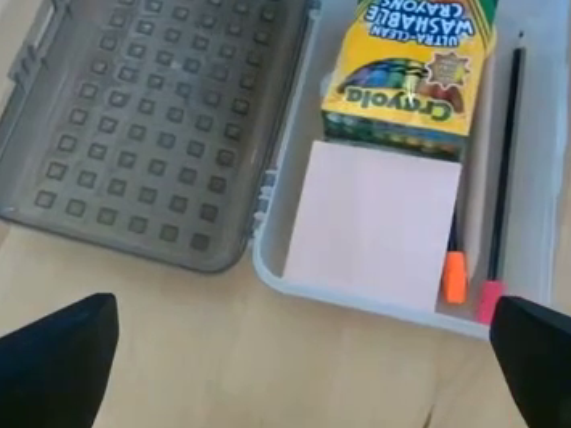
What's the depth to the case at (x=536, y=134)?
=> 29.0cm.
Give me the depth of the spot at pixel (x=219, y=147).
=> 28.5cm.
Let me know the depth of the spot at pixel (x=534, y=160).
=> 28.7cm.
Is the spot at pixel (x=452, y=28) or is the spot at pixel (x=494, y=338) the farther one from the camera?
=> The spot at pixel (x=452, y=28).
